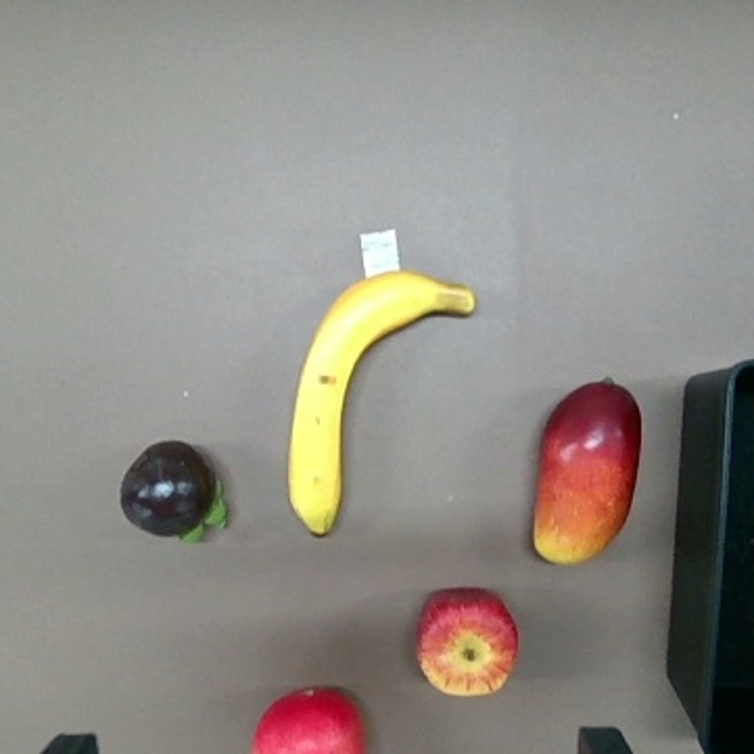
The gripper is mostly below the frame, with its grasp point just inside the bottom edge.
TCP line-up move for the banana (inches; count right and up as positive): (0.3, 4.8)
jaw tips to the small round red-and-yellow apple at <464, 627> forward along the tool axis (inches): 13.2
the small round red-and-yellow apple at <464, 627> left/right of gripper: right
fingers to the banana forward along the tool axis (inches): 14.5
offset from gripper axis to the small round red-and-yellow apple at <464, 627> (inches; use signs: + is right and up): (2.1, -3.2)
